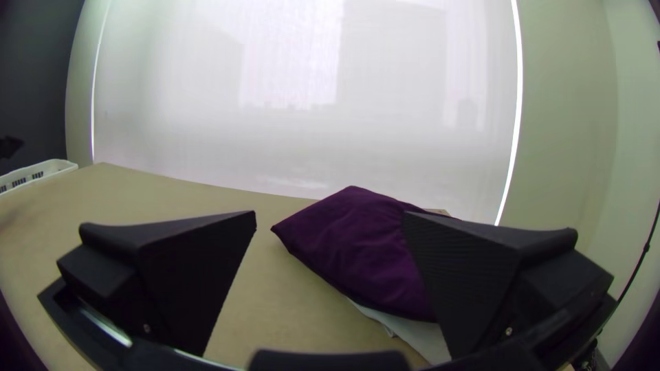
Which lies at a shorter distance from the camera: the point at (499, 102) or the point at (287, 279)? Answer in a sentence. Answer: It looks like the point at (287, 279) is nearer.
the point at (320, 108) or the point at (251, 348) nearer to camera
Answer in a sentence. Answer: The point at (251, 348) is in front.
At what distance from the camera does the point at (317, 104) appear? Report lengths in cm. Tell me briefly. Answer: Approximately 65.0 cm.
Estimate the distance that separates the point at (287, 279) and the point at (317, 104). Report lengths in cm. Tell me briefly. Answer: Straight line: 48.6 cm.
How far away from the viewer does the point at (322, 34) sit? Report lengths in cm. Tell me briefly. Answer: Around 61.4 cm.
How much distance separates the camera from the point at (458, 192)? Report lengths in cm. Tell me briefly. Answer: Maybe 66.6 cm.
